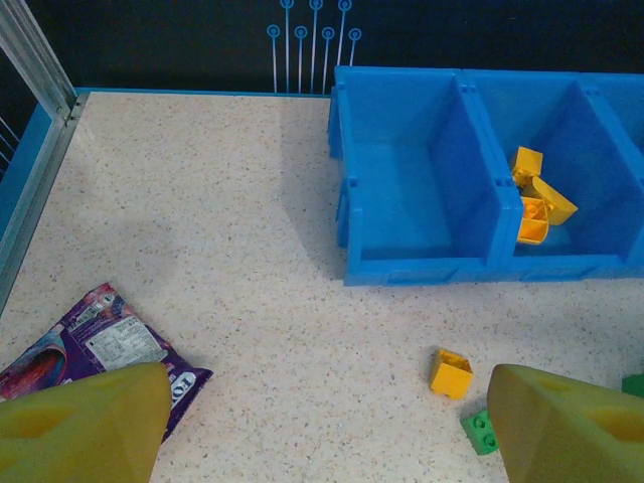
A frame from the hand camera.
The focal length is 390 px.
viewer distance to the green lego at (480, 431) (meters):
0.35
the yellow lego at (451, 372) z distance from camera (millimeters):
365
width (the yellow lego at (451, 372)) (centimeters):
4
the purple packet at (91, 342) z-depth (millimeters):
350
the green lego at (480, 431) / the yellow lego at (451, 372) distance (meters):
0.05
